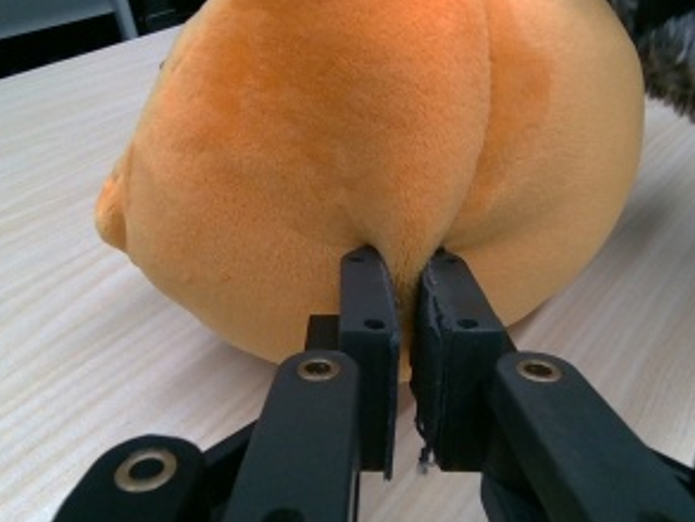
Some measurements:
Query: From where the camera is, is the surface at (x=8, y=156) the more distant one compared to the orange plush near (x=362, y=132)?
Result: yep
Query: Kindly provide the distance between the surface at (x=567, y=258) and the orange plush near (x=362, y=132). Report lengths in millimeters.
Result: 63
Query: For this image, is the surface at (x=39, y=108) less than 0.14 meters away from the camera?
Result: nope
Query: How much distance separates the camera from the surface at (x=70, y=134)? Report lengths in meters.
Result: 0.292
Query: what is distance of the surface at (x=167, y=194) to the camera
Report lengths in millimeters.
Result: 123
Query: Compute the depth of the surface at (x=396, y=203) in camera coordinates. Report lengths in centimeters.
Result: 9.9
